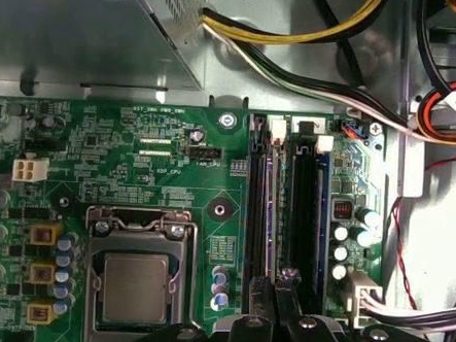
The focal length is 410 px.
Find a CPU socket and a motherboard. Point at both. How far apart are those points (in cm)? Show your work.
CPU socket: at (142, 247), depth ~ 19.2 cm
Motherboard: at (88, 226), depth ~ 19.4 cm
Difference across the image ~ 2.8 cm
Depth difference = 19.4 - 19.2 = 0.2 cm
Straight-line distance = sqrt(difference across the image**2 + depth difference**2) = sqrt(2.8**2 + 0.2**2) = 2.8 cm
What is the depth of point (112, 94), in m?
0.202
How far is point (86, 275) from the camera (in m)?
0.191
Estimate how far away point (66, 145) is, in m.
0.197
